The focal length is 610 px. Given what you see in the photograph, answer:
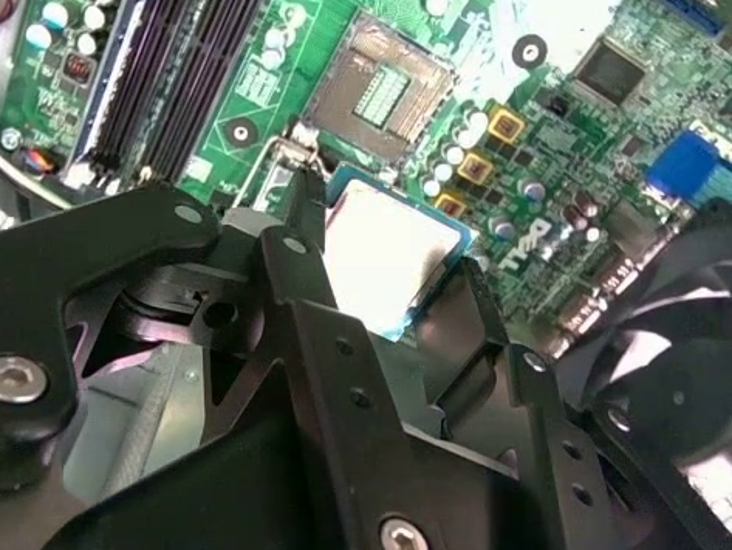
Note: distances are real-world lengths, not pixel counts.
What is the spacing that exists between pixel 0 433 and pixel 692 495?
0.108m

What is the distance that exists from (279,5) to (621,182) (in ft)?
0.472

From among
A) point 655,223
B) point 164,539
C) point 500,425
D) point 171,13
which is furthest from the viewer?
point 655,223

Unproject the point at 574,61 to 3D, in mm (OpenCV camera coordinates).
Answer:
(72, -74, 217)

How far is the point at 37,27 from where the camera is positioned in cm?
19.4

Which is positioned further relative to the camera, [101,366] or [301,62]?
[301,62]

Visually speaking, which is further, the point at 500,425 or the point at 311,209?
the point at 311,209

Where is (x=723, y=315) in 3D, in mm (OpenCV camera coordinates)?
(102, 12, 179)

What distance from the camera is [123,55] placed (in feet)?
0.622

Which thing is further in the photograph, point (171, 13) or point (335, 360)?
point (171, 13)

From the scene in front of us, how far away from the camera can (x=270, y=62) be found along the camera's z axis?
0.211 m

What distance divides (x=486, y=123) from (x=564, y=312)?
0.097m

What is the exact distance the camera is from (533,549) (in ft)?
0.256

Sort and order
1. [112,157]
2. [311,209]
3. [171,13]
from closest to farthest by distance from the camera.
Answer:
1. [311,209]
2. [171,13]
3. [112,157]

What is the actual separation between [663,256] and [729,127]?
0.071 m

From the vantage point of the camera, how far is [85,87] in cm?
20.6

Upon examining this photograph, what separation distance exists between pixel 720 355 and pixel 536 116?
0.343 ft

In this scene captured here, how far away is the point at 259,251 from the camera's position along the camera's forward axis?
0.108 metres

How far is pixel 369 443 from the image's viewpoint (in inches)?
2.88

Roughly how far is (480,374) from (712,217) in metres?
0.107

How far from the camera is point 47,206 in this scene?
24.6 cm

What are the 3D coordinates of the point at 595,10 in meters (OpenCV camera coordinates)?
(0.076, -0.088, 0.209)

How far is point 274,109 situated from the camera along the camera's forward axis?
221mm
